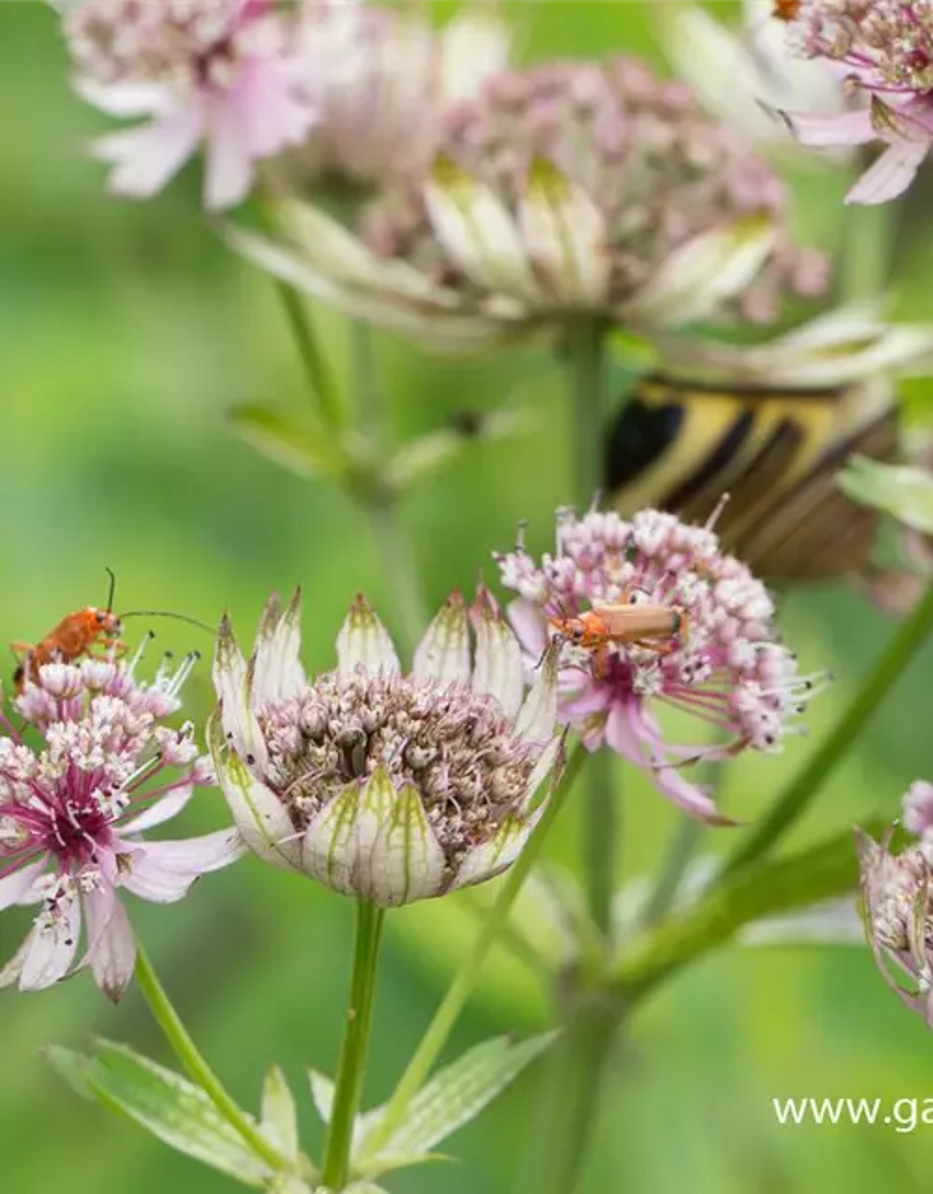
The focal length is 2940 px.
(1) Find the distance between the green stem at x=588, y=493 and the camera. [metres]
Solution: 0.217
